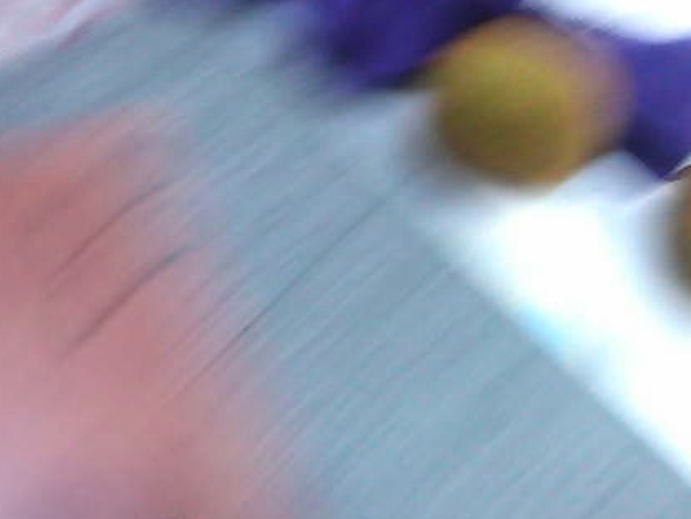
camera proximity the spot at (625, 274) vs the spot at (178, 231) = The spot at (178, 231).
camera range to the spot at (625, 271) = 282 millimeters.
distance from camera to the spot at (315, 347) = 189 millimeters.
